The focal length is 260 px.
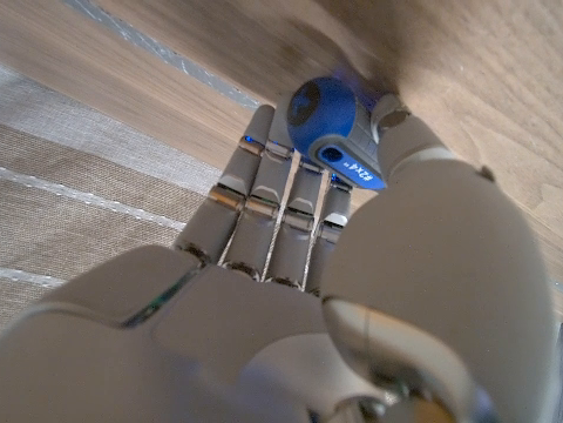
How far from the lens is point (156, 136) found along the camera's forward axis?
399 mm

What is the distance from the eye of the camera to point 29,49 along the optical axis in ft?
0.898

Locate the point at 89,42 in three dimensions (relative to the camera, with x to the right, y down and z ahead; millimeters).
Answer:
(-133, -110, 209)

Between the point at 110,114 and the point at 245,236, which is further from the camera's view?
the point at 110,114

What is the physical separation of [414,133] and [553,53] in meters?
0.049

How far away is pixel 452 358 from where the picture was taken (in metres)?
0.041

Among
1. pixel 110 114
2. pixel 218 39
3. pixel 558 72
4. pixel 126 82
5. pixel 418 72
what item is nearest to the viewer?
pixel 558 72

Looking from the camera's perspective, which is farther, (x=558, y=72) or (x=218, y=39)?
(x=218, y=39)

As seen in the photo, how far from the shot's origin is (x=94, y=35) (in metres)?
0.198

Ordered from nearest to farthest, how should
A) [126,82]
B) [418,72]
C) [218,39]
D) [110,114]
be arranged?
[418,72]
[218,39]
[126,82]
[110,114]

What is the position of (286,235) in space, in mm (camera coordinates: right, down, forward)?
(3, 10, 115)

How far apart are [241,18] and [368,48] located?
5.9 centimetres

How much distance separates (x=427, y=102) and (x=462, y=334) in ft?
0.355

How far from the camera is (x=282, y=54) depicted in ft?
0.434

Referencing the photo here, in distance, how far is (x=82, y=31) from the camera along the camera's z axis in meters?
0.198

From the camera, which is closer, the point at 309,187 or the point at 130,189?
the point at 309,187

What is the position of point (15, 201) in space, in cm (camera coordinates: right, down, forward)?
(-32.3, -1.0, 37.0)

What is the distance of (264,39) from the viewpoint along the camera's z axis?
0.423ft

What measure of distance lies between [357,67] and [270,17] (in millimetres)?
42

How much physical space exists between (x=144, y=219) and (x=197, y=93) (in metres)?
0.253

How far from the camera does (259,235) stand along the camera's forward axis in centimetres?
10.8

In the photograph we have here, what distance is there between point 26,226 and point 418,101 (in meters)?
0.462

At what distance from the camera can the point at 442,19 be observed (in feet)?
0.270
